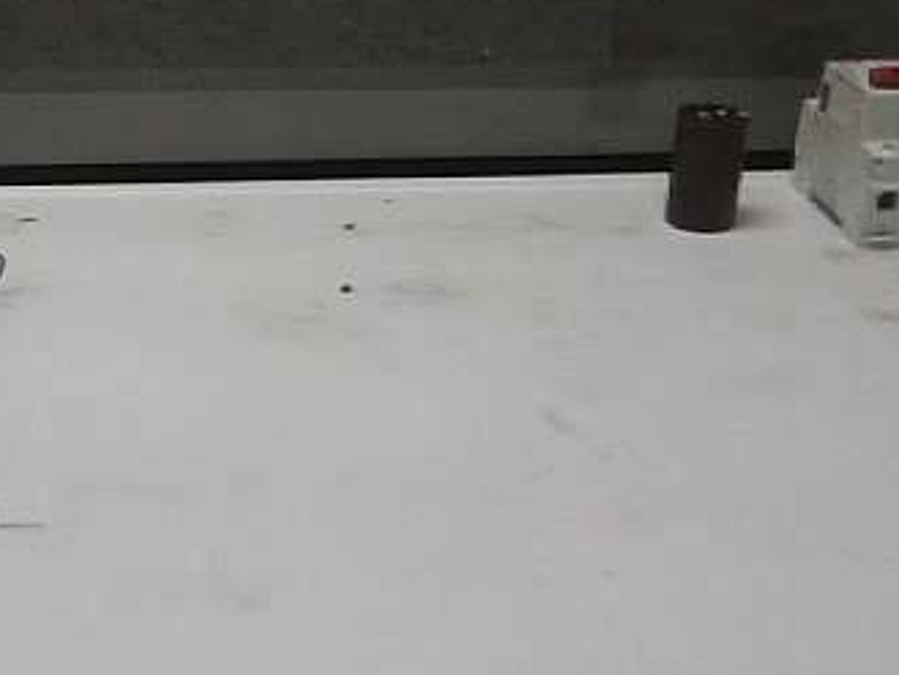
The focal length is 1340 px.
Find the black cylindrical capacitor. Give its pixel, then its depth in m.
(709, 143), 0.576 m
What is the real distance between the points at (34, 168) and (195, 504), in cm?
29.5
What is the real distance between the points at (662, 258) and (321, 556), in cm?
25.4
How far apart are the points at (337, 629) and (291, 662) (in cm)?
1.8
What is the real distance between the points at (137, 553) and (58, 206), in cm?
27.9
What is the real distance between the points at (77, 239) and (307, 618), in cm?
28.0
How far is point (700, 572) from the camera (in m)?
0.380
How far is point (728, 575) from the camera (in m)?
0.379
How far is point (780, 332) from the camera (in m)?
0.512
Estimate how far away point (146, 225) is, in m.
0.617
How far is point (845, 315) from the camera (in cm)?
52.3
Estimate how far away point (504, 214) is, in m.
0.621
